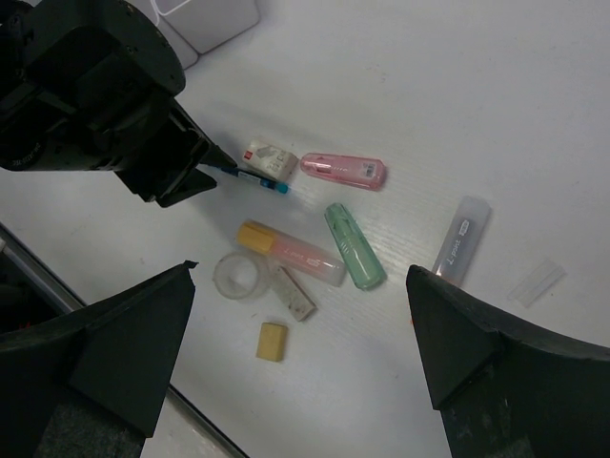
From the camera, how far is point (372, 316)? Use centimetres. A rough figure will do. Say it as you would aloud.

thirty-three centimetres

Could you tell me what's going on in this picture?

A black gripper is near a slim blue item on a white tabletop scattered with small stationery-like objects, including pink and green ones, a clear ring and a yellow block.

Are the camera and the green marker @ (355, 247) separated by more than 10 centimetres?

yes

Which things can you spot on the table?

I can spot a pink item, a green item, a slim blue item, a pink tube with a yellow-orange end, a grey translucent item, a clear ring, small whitish blocks, a yellow block, a clear strip and part of a white container.

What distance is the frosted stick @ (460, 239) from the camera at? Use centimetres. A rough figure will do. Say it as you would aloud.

thirty centimetres

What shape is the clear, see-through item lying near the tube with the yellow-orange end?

It is round, like a ring.

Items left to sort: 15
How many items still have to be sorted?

There are 15 items left to sort.

